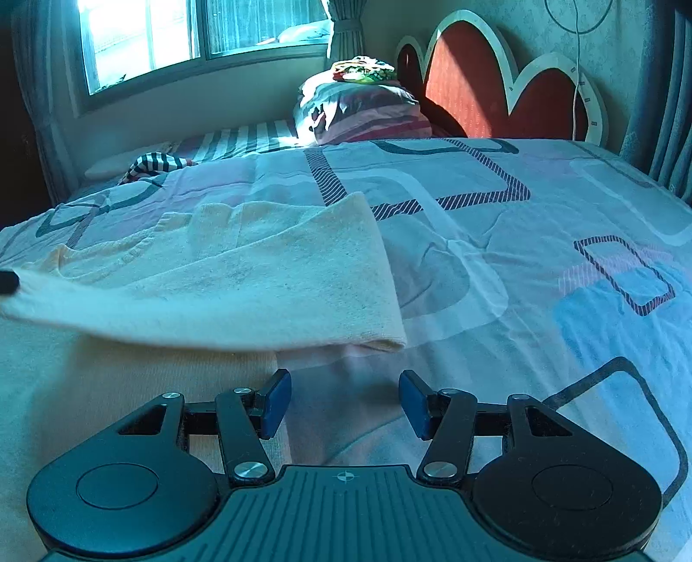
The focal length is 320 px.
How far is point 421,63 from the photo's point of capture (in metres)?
1.300

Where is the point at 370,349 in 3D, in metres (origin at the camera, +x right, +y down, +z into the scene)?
(0.013, 0.027, 0.174)

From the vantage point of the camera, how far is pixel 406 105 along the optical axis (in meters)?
1.119

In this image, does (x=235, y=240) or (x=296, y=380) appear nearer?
(x=296, y=380)

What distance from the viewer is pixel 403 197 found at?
0.315 m

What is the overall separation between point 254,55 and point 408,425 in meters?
2.014

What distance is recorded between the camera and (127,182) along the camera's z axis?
0.765 meters

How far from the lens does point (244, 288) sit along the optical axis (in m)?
0.181

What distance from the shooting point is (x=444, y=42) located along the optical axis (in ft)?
3.467

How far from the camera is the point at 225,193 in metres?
0.335

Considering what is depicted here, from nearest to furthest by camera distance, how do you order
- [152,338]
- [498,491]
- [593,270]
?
[498,491] → [152,338] → [593,270]

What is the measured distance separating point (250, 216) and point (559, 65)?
0.978 meters

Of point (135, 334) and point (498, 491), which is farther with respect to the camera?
point (135, 334)

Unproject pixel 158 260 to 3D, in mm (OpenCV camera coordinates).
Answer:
(-160, -32, 240)

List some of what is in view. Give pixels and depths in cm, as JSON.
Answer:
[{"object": "bed", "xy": [541, 225], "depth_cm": 27.9}, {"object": "sleeve", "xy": [241, 285], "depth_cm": 18.4}]

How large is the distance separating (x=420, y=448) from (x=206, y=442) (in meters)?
0.099

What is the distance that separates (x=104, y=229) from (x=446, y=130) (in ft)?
4.701

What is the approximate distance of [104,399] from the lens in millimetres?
130
